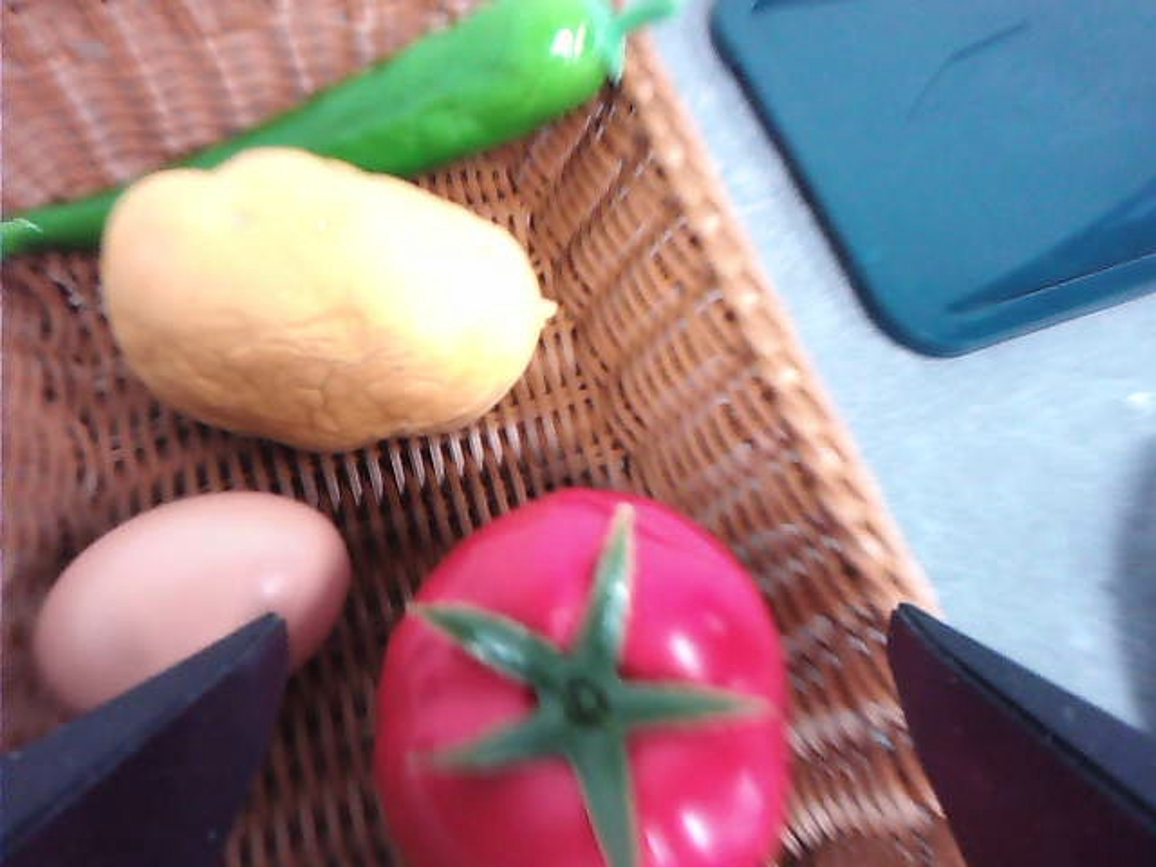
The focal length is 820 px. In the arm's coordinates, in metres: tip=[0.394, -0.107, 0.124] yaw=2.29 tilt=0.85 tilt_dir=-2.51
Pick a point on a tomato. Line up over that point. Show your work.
Tomato: pixel (589, 694)
Where the gripper would land: (589, 653)
Gap right in the picture: about 0.001 m
Gap up in the picture: about -0.006 m
Picture right, in the arm's axes = (cos(yaw), sin(yaw)) = (cos(2.29), sin(2.29)) = (-0.659, 0.752)
Picture up, in the arm's axes = (-sin(yaw), cos(yaw)) = (-0.752, -0.659)
Move = gap right * picture right + gap up * picture up = 0.001 * (-0.659, 0.752) + (-0.006) * (-0.752, -0.659) = (0.004, 0.005) m
Target = tip + move = (0.394, -0.107) + (0.004, 0.005) = (0.398, -0.102) m
Distance to move = sqrt(0.004^2 + 0.005^2) = 0.006 m
Lined up before moving (within 0.02 m)? 0.006 < 0.02, so yes
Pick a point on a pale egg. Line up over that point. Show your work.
Pale egg: pixel (190, 589)
Where the gripper would land: (589, 653)
Gap right in the picture: about -0.075 m
Gap up in the picture: about 0.018 m
Picture right, in the arm's axes = (cos(yaw), sin(yaw)) = (cos(2.29), sin(2.29)) = (-0.659, 0.752)
Picture up, in the arm's axes = (-sin(yaw), cos(yaw)) = (-0.752, -0.659)
Move = gap right * picture right + gap up * picture up = -0.075 * (-0.659, 0.752) + 0.018 * (-0.752, -0.659) = (0.036, -0.068) m
Target = tip + move = (0.394, -0.107) + (0.036, -0.068) = (0.430, -0.175) m
Distance to move = sqrt(0.036^2 + (-0.068)^2) = 0.077 m
Lined up before moving (within 0.02 m)? 0.077 >= 0.02, so no
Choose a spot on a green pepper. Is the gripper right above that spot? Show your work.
Green pepper: pixel (432, 93)
Where the gripper would land: (589, 653)
Gap right in the picture: about -0.038 m
Gap up in the picture: about 0.142 m
Picture right, in the arm's axes = (cos(yaw), sin(yaw)) = (cos(2.29), sin(2.29)) = (-0.659, 0.752)
Picture up, in the arm's axes = (-sin(yaw), cos(yaw)) = (-0.752, -0.659)
Move = gap right * picture right + gap up * picture up = -0.038 * (-0.659, 0.752) + 0.142 * (-0.752, -0.659) = (-0.082, -0.122) m
Target = tip + move = (0.394, -0.107) + (-0.082, -0.122) = (0.312, -0.229) m
Distance to move = sqrt((-0.082)^2 + (-0.122)^2) = 0.147 m
Lined up (within 0.02 m)? 0.147 >= 0.02, so no
